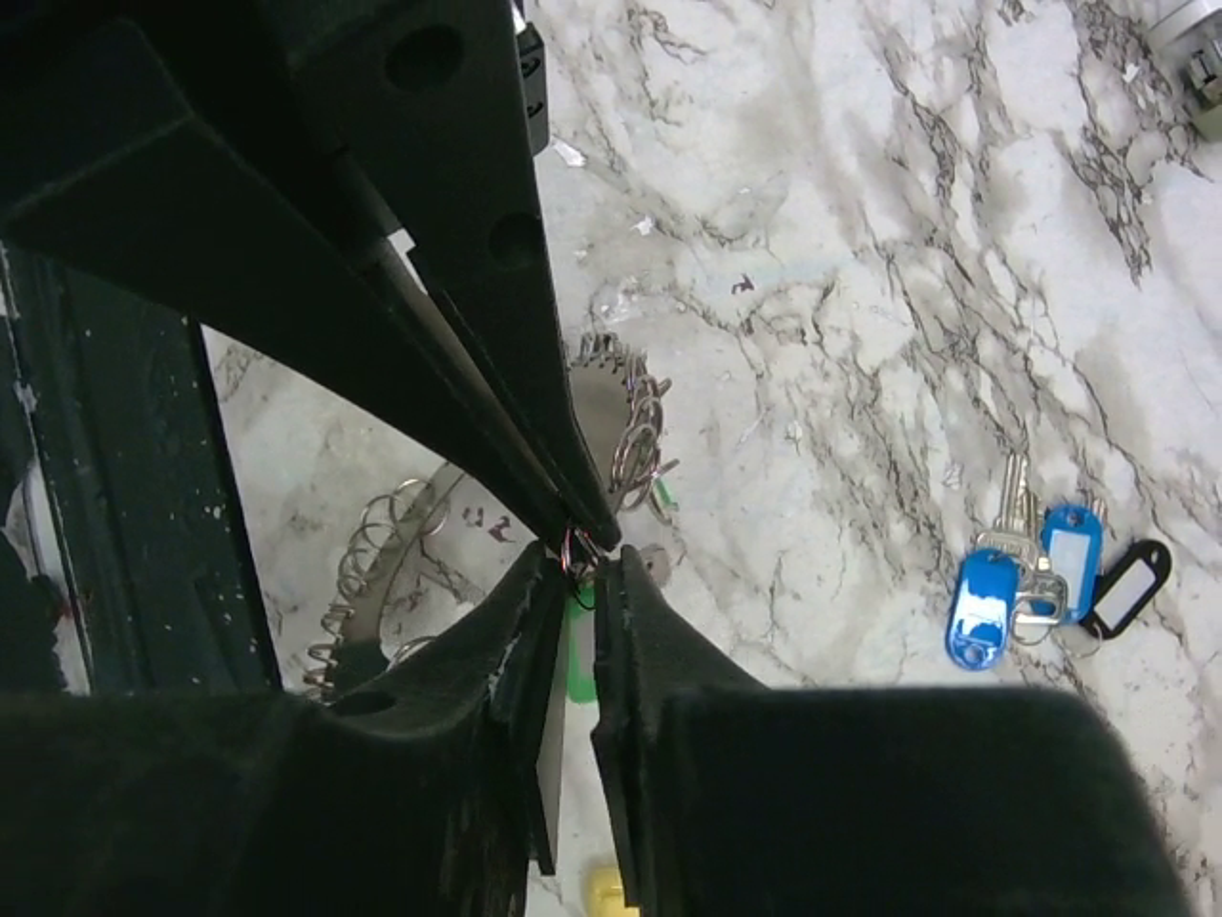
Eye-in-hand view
The small blue key at <986, 593> is at a depth of two hundred ninety-five millimetres.
The small blue key at <986, 593> is approximately twenty-three millimetres in width.
At its longest, the small blue key at <986, 593> measures roughly forty-nine millimetres.
